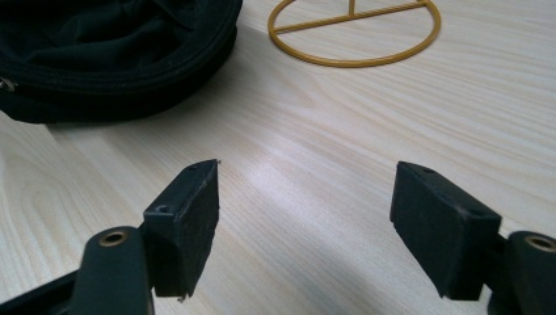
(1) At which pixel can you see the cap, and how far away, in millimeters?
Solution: (x=112, y=51), 196 millimeters
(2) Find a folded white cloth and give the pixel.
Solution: Not in view
